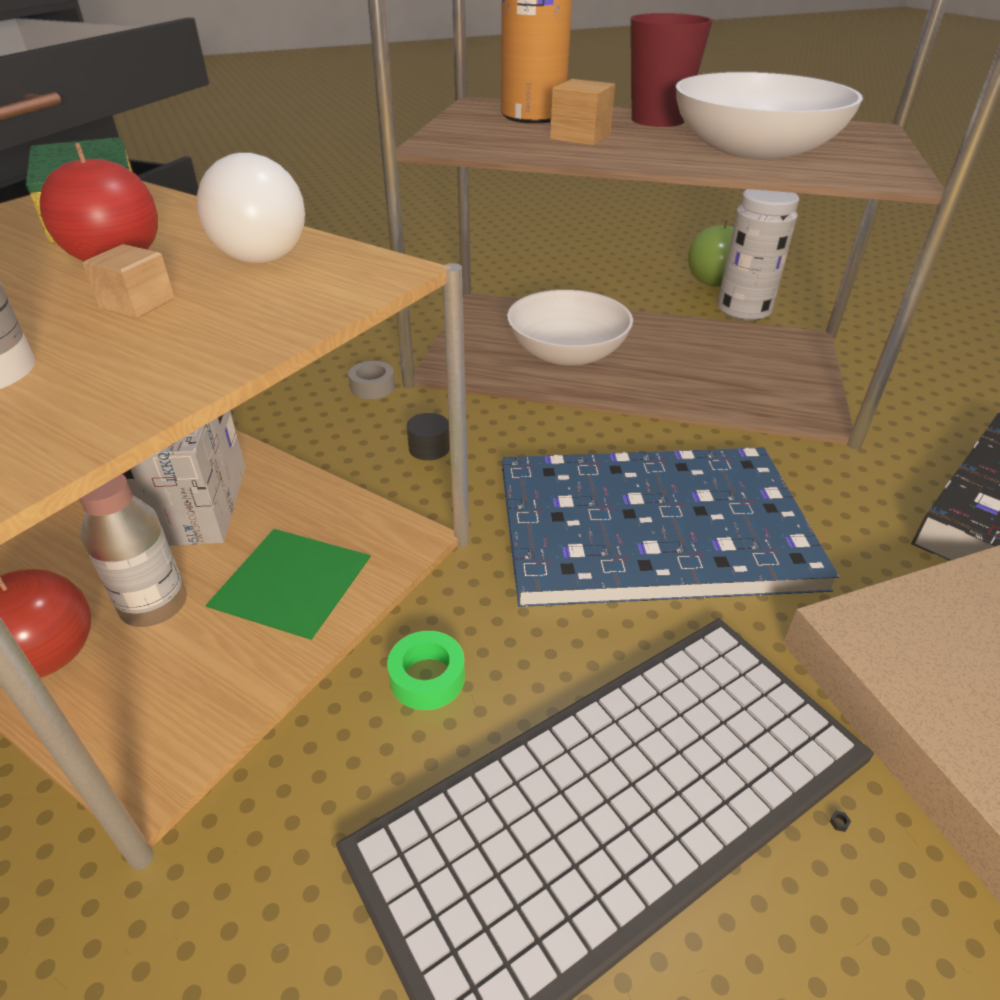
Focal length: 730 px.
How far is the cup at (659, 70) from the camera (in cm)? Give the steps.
True size ≈ 6.3 cm
Opposite edges: (631, 70), (698, 70)
Size in pixels = 698 - 631 = 67 px
Distance = focal length * true size / size in pixels = 730 * 6.3 / 67 = 68.6 cm
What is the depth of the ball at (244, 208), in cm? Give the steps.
True size ≈ 6.0 cm
Opposite edges: (197, 208), (303, 208)
Size in pixels = 303 - 197 = 106 px
Distance = focal length * true size / size in pixels = 730 * 6.0 / 106 = 41.3 cm
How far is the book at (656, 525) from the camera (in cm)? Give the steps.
True size ≈ 24.8 cm
Opposite edges: (509, 532), (805, 518)
Size in pixels = sqrt((805 - 509)^2 + (532 - 518)^2) = 296 px
Distance = focal length * true size / size in pixels = 730 * 24.8 / 296 = 61.2 cm
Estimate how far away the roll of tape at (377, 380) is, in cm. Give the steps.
True size ≈ 4.6 cm
Opposite edges: (349, 380), (393, 380)
Size in pixels = 393 - 349 = 44 px
Distance = focal length * true size / size in pixels = 730 * 4.6 / 44 = 76.3 cm
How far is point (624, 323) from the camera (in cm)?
83.4
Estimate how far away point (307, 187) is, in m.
1.314
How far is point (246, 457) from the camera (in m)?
0.687
